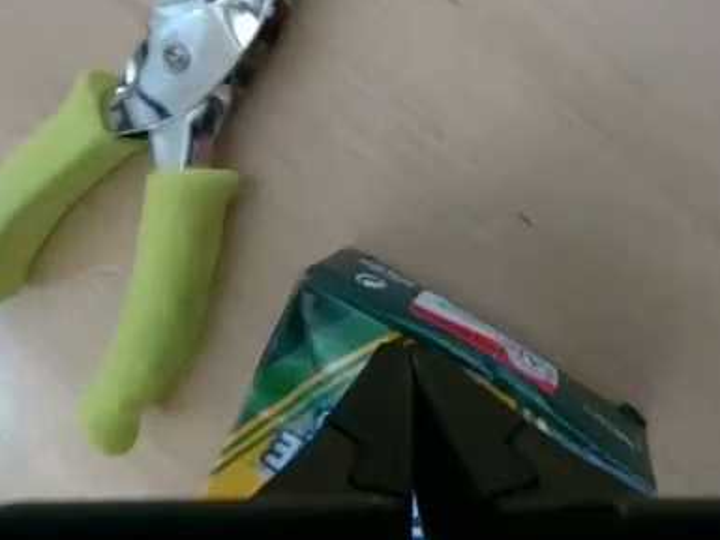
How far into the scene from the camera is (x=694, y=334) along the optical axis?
0.12 m

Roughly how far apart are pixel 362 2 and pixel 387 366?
0.08 meters

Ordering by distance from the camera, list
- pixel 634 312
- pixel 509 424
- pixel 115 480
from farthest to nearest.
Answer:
pixel 115 480 > pixel 634 312 > pixel 509 424

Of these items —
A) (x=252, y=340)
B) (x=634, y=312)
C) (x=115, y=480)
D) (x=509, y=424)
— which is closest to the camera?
(x=509, y=424)

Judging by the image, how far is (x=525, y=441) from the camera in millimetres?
69

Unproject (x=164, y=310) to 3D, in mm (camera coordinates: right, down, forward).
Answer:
(-44, 9, 137)

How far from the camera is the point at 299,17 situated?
0.428 ft

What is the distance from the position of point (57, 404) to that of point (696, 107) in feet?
0.57

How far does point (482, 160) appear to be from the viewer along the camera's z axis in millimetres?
124

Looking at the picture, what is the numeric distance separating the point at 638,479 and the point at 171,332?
10.1 cm

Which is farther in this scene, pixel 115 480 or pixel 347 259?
pixel 115 480

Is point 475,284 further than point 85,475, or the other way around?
point 85,475

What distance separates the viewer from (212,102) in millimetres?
128

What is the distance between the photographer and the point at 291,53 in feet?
0.43

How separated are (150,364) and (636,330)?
0.349ft

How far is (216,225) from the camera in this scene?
5.44 inches

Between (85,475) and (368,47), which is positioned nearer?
(368,47)

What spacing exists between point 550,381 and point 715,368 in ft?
0.10

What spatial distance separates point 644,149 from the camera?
4.52 inches

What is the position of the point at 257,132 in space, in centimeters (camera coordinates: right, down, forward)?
(-2.3, -3.1, 13.8)

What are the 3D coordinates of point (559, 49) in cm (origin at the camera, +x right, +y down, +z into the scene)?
(3.8, -4.2, 11.6)

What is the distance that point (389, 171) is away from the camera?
0.13 m
